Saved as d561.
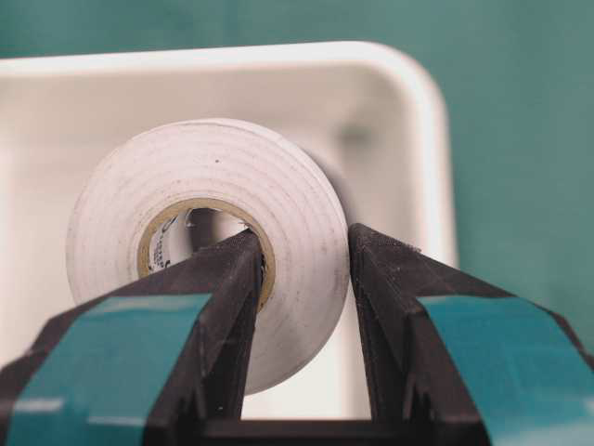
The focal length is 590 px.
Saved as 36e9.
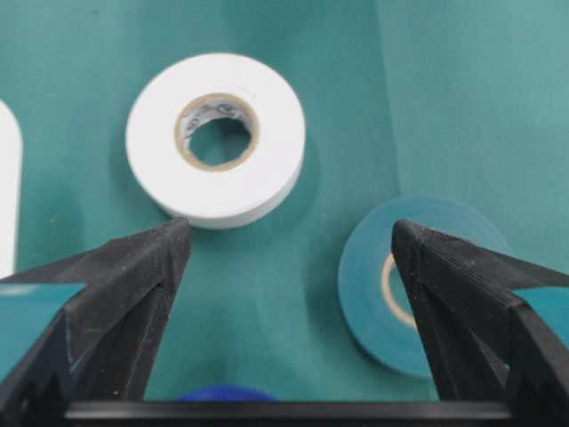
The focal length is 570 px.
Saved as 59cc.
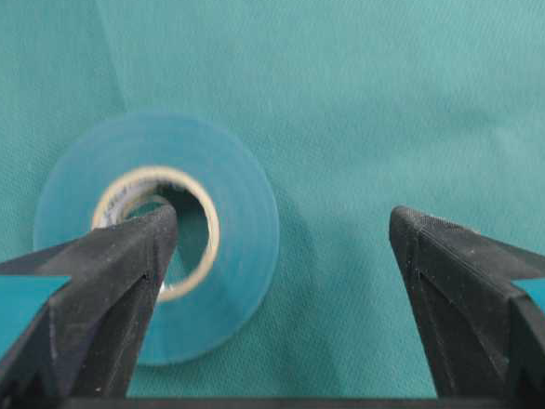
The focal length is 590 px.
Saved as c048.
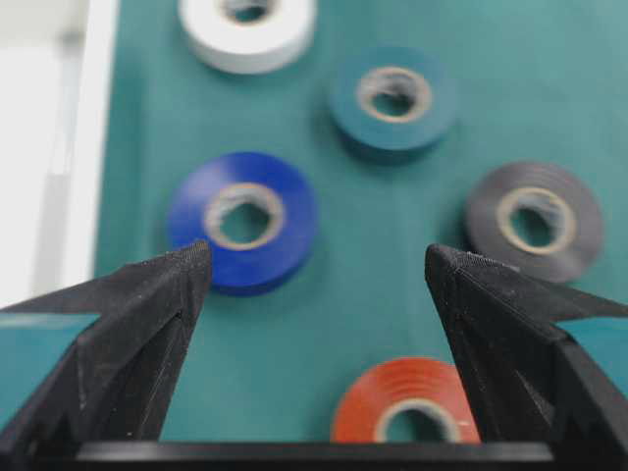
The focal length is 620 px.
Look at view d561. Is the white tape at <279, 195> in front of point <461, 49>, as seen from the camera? Yes.
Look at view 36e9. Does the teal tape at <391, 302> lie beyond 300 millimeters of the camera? No.
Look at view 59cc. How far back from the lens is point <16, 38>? 195 millimeters.
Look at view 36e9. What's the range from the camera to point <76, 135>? 267 millimeters or so.
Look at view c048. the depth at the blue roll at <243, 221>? It's roughly 340 millimeters from the lens.
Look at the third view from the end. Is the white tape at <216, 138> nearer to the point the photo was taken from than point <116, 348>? No.
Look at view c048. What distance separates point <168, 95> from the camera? Roughly 372 millimeters.
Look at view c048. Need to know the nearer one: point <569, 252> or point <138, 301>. Closer: point <138, 301>
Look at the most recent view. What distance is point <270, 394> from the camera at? Depth: 302 millimeters.
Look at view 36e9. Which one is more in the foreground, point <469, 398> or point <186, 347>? That would be point <469, 398>.
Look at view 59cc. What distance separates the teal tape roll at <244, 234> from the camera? I'd say 166 millimeters.
